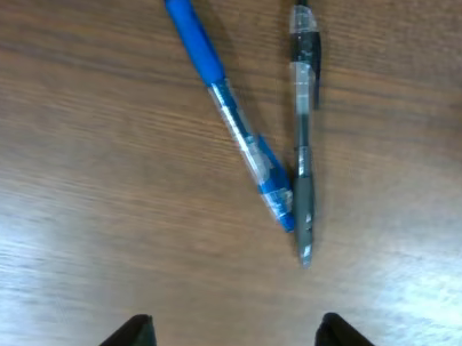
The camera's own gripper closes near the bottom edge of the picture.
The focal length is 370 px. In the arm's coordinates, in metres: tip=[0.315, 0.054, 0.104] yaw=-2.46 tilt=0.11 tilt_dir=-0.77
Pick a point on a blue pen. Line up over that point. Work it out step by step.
Blue pen: pixel (268, 171)
Where the gripper would land: (241, 192)
Offset right in the image ≈ 0.014 m
Offset up in the image ≈ 0.013 m
Image right, in the arm's axes = (cos(yaw), sin(yaw)) = (cos(-2.46), sin(-2.46)) = (-0.777, -0.630)
Image up, in the arm's axes = (-sin(yaw), cos(yaw)) = (0.630, -0.777)
Move = offset right × image right + offset up × image up = 0.014 × (-0.777, -0.630) + 0.013 × (0.630, -0.777) = (-0.003, -0.019) m
Target = tip + move = (0.315, 0.054) + (-0.003, -0.019) = (0.312, 0.035) m
Distance to move = √((-0.003)² + (-0.019)²) = 0.019 m
Lined up before moving (within 0.02 m)? 0.019 < 0.02, so yes
